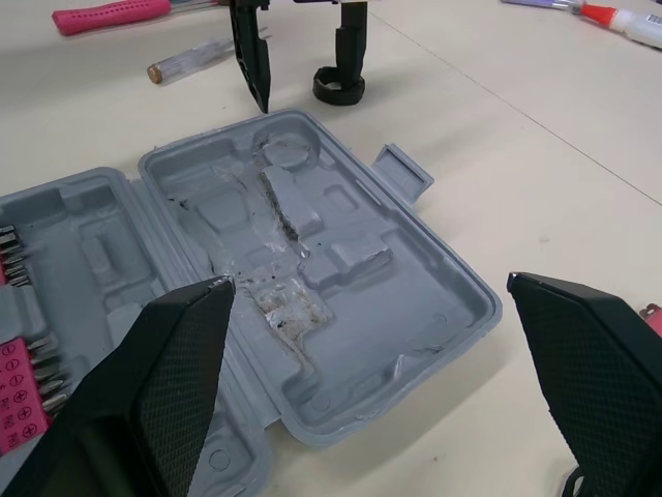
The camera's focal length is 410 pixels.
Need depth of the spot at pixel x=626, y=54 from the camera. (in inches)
17.3
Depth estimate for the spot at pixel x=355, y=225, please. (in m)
0.238
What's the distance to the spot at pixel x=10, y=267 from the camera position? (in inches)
7.8
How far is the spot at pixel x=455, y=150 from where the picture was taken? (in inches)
12.2
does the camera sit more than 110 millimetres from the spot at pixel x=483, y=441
Yes.
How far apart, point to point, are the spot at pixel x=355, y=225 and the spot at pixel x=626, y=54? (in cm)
41.9
